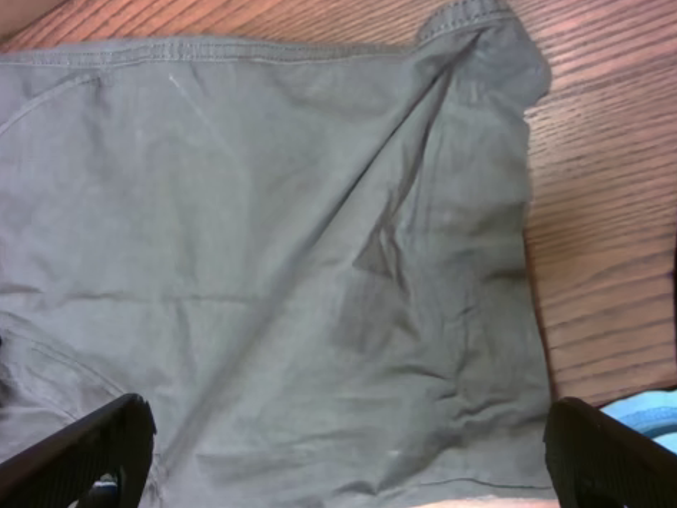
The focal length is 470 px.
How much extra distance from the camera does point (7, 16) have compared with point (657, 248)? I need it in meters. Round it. 0.11 metres
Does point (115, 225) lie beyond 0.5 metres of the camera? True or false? false
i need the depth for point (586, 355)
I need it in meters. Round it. 0.23 metres
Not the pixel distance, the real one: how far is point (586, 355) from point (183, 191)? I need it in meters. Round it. 0.26 metres
